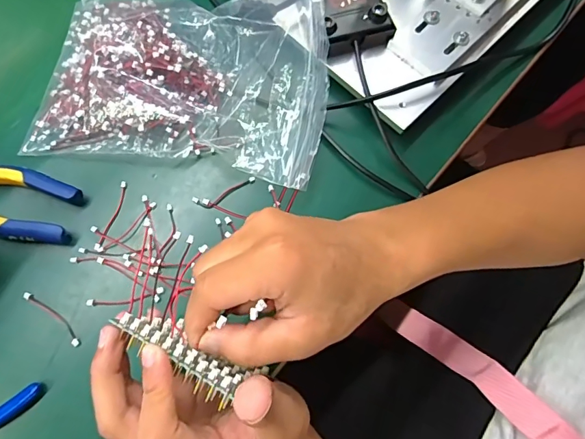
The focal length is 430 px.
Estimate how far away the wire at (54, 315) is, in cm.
32.0
